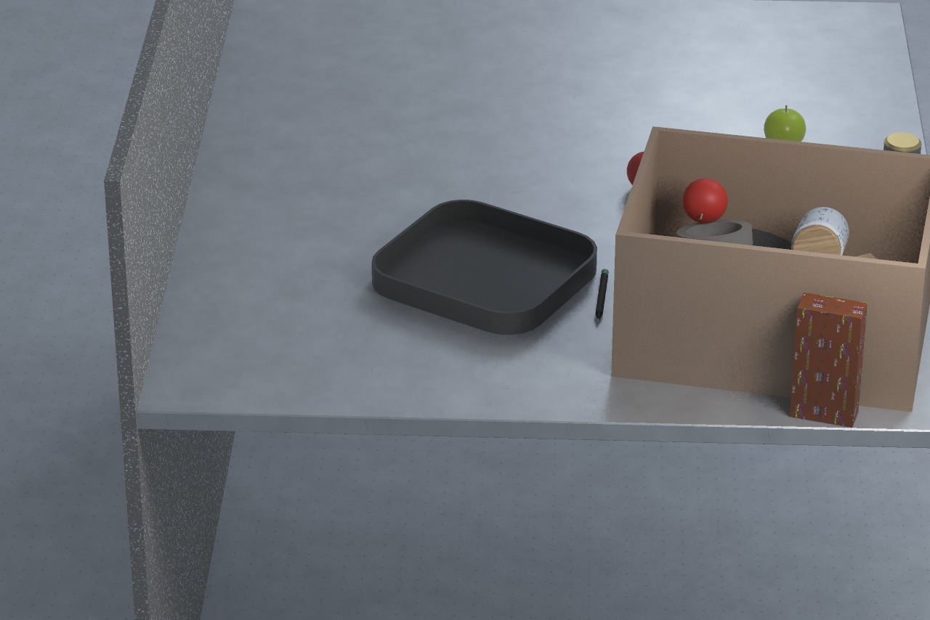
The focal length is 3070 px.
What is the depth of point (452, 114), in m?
4.725
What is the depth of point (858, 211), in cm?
422.2
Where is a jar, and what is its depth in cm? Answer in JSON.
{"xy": [822, 232], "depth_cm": 401.7}
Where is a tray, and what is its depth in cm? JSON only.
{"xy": [484, 266], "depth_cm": 433.5}
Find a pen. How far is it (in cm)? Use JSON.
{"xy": [601, 293], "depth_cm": 426.0}
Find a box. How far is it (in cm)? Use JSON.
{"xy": [827, 359], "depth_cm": 395.5}
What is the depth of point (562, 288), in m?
4.238
